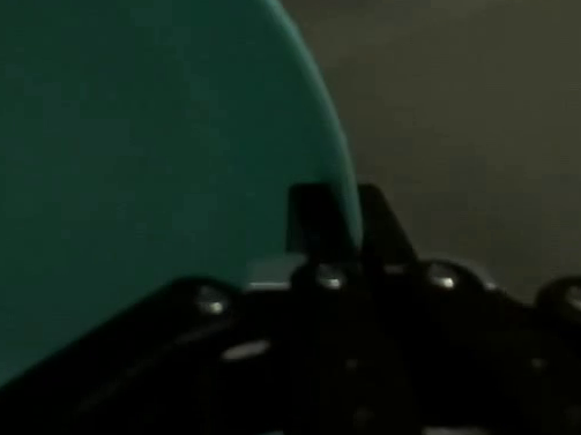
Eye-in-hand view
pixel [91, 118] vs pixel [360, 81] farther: Pixel [360, 81]
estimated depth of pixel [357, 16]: 32.7 cm
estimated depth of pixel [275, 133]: 18.6 cm
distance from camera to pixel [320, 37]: 32.8 cm
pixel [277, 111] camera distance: 18.1 cm
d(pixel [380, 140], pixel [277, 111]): 17.2 cm
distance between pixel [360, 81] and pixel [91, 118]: 15.3 cm
